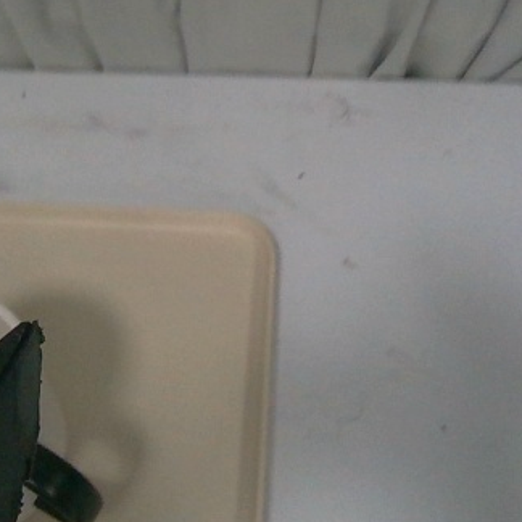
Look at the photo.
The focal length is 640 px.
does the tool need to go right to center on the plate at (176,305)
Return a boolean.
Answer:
false
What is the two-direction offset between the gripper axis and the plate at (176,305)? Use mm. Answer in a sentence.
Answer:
Aligning the claw with the plate at (176,305) in the tool frame takes 38 millimeters to the left and 193 millimeters down.
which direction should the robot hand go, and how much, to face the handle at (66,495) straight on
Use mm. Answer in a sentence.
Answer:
To aim the arm at the handle at (66,495), jog it 73 millimeters to the left and 171 millimeters down.
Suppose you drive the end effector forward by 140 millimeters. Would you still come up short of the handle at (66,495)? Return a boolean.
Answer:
false
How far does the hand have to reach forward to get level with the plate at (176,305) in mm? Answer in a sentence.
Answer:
For the fingertips to be even with the plate at (176,305), the arm must advance 227 millimeters.
